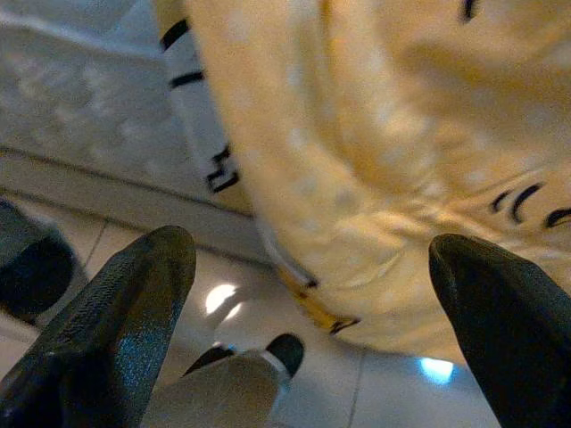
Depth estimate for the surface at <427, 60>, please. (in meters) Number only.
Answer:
0.173
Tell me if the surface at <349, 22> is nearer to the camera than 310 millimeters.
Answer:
yes
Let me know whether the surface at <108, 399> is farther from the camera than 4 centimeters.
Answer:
yes
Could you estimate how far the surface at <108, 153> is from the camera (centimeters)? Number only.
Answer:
40.1
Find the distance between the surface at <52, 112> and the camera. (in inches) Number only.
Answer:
13.7
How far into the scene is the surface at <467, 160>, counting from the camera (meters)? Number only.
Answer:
0.204
